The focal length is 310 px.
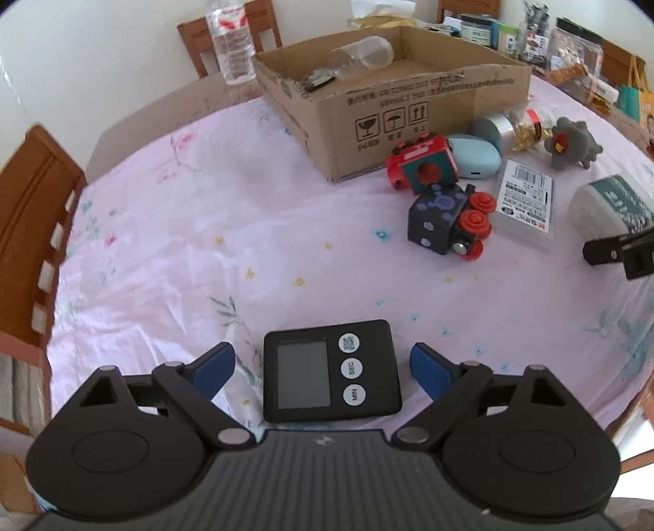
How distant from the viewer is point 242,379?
6.08 inches

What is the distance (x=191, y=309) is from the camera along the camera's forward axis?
0.608 ft

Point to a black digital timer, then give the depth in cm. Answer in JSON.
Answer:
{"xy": [331, 369], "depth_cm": 14.7}

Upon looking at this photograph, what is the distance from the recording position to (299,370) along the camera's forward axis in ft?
0.489

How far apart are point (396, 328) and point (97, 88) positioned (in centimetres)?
138.5

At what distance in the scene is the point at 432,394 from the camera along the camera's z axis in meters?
0.115

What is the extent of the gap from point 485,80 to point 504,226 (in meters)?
0.140

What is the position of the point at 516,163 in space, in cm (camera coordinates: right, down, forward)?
(17.0, -9.8, 21.6)

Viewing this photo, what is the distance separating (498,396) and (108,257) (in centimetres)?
30.4

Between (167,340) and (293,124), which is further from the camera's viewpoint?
(293,124)

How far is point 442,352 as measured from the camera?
0.496 ft

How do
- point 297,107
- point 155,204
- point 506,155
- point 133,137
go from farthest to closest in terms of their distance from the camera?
1. point 133,137
2. point 155,204
3. point 506,155
4. point 297,107

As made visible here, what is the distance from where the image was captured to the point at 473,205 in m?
0.173

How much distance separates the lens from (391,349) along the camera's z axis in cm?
15.0

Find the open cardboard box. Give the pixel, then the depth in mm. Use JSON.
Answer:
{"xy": [408, 110], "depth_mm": 205}

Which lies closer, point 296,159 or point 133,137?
point 296,159

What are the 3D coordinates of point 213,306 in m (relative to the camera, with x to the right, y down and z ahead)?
(-0.069, 0.021, 0.184)

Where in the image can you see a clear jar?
(363,55)

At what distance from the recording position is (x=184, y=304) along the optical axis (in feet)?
0.618

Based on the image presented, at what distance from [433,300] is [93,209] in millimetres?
383
